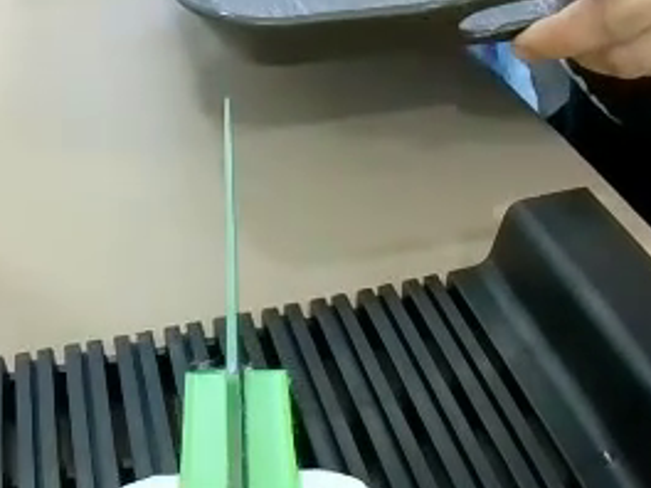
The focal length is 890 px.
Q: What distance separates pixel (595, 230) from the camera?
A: 10.8 in
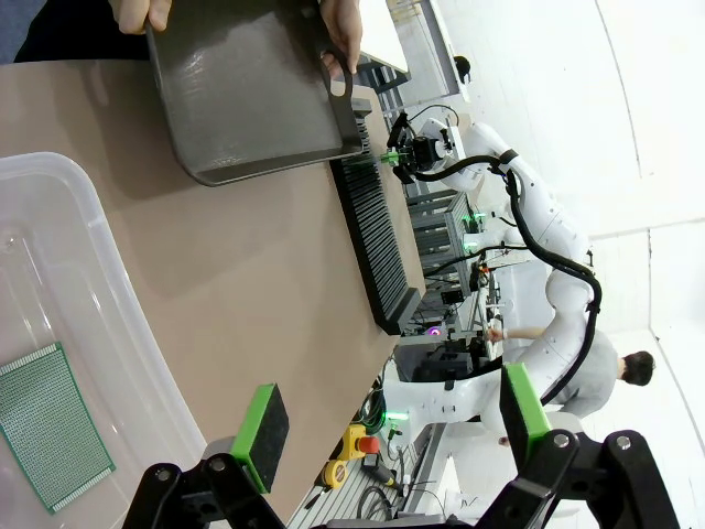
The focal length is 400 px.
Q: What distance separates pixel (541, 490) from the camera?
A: 2.6 in
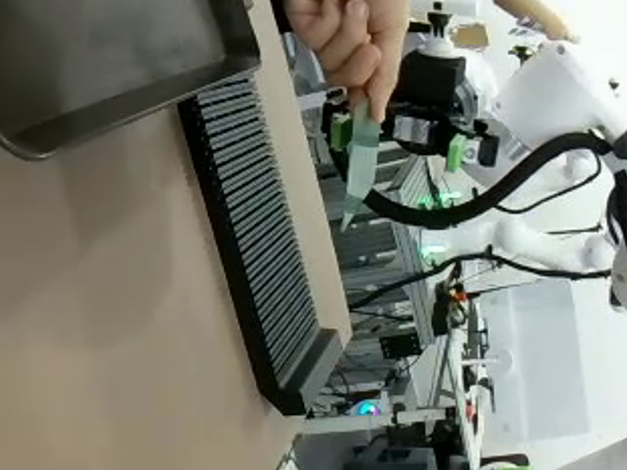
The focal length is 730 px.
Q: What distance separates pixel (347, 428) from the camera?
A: 121.7 in
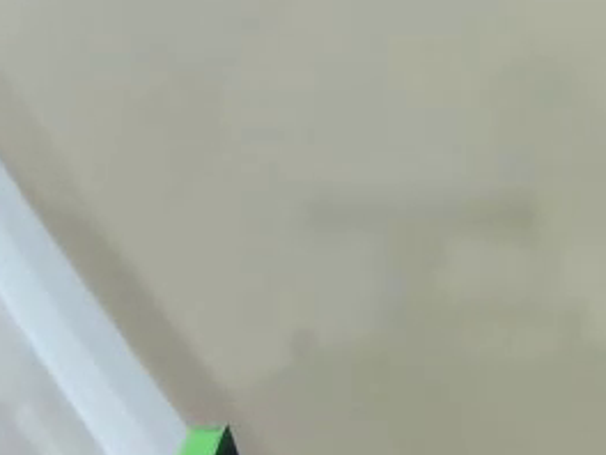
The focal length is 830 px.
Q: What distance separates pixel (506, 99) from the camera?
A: 11.8 in
